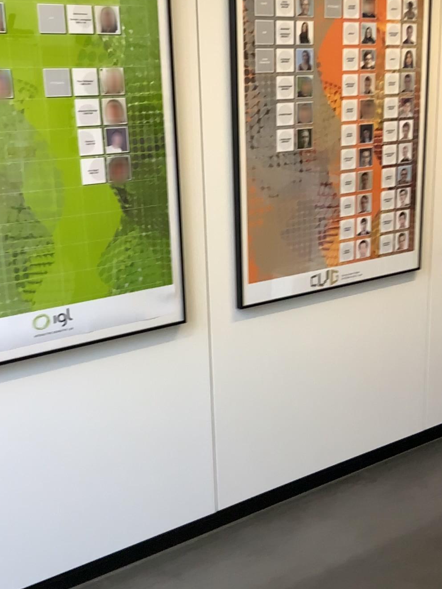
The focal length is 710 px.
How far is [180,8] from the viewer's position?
216 cm

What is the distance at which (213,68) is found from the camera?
2278 mm

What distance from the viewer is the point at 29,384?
7.10ft

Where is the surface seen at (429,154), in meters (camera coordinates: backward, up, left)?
(-2.94, 0.58, -0.86)

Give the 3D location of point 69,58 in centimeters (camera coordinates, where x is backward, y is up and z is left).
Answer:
(-198, 67, 43)

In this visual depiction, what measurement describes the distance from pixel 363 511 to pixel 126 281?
4.36 feet

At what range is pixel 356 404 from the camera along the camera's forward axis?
302 centimetres

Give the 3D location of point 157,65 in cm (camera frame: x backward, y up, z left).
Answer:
(-216, 71, 20)

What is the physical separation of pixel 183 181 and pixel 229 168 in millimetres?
189

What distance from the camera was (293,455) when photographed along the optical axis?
288cm

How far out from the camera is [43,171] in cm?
201

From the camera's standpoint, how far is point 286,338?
272cm

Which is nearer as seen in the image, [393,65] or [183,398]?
[183,398]

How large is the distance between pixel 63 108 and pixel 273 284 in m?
1.01

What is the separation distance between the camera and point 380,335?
118 inches

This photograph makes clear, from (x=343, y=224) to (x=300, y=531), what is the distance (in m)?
1.16

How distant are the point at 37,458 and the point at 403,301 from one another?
165 centimetres

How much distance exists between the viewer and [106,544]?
2457mm

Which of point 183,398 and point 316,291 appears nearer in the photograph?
point 183,398

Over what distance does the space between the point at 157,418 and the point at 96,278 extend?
1.87 ft
